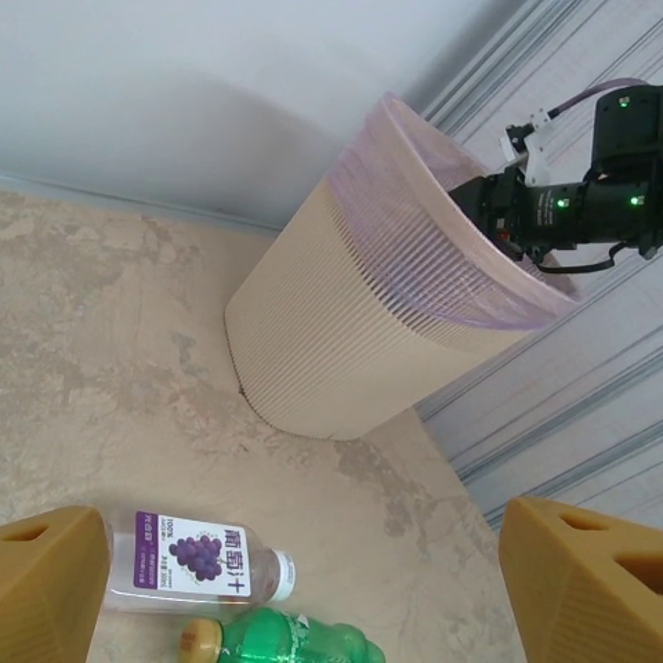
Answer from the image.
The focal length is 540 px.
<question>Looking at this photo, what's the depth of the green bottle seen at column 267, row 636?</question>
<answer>14.4 inches</answer>
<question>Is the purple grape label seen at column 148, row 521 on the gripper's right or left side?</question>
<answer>left</answer>
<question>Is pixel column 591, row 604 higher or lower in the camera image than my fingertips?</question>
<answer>lower</answer>
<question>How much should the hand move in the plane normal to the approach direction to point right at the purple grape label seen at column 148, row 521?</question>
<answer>left: 4.1 inches / down: 8.5 inches</answer>
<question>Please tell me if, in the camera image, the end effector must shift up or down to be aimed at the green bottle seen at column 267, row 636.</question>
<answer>down</answer>
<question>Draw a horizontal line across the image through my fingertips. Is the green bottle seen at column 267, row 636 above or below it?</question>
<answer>below</answer>
